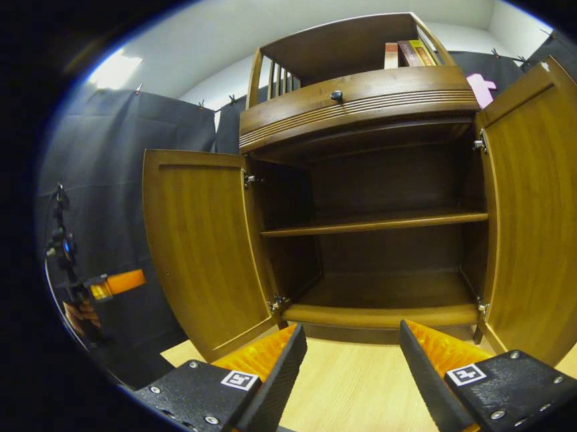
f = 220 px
* **viewer distance to the brown wooden double-door shoe cabinet at [369, 199] (cm):** 79.1
* **point [444, 80] depth value (cm):** 27.5
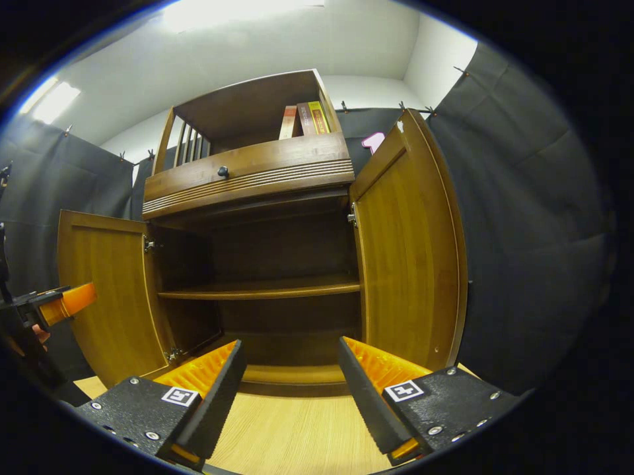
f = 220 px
* **viewer distance to point [314, 349] (cm):** 65.1
* **point [274, 304] depth value (cm):** 86.0
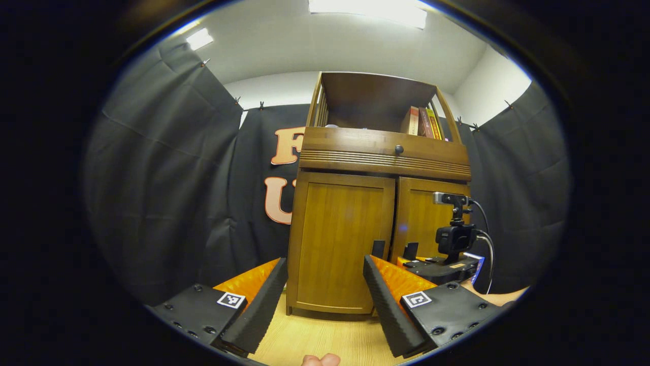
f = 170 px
* **viewer distance to the wooden shoe cabinet at [378, 152] (cm):** 43.6
* **the dark knob at [398, 149] depth value (cm):** 41.4
